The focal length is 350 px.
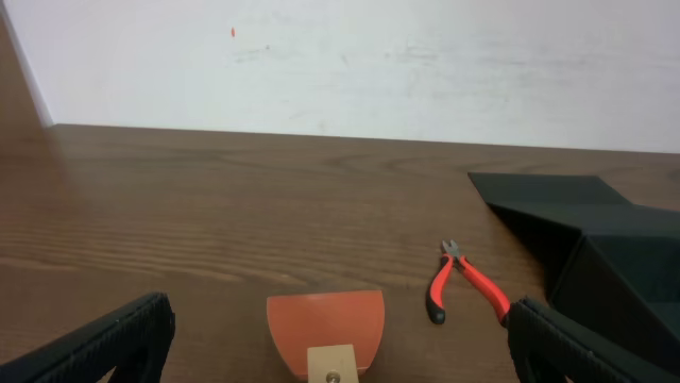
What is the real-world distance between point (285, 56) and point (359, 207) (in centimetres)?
28.4

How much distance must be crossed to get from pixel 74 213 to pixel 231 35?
0.33 m

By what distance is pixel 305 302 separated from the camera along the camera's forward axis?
11.27 inches

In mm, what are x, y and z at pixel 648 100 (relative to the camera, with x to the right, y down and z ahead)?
(486, -146, 543)

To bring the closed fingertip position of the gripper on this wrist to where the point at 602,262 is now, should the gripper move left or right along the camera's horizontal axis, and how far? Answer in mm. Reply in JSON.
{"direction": "right", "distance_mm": 187}

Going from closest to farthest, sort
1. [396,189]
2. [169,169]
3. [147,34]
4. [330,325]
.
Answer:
[330,325]
[396,189]
[169,169]
[147,34]

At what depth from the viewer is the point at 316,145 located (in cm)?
58.4

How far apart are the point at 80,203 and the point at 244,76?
0.983 feet

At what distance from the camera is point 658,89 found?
0.54m

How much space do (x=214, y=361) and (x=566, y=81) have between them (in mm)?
607

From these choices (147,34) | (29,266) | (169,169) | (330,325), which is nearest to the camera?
(330,325)

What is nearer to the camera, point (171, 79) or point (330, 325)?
point (330, 325)

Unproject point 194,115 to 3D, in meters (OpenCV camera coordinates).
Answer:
(-0.262, -0.136, 0.608)

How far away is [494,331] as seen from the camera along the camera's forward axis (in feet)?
0.93

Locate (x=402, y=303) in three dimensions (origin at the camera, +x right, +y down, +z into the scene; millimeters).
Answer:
(53, 99, 306)

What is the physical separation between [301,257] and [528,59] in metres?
0.46

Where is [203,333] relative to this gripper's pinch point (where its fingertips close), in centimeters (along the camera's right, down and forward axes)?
(-11.1, 7.9, 18.0)

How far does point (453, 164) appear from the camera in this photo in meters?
0.54

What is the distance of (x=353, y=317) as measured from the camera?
0.28 meters

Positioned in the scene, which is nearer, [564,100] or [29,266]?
[29,266]

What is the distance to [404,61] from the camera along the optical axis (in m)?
0.54

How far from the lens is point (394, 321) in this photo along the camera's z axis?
28.9 cm

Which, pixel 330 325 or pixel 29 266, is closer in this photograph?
pixel 330 325

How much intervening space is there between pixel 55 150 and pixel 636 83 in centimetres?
92.2

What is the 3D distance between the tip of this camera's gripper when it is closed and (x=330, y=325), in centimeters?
18.8

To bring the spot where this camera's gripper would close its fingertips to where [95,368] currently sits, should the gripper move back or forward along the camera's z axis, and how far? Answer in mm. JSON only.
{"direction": "back", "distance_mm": 28}

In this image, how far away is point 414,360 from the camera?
261 mm
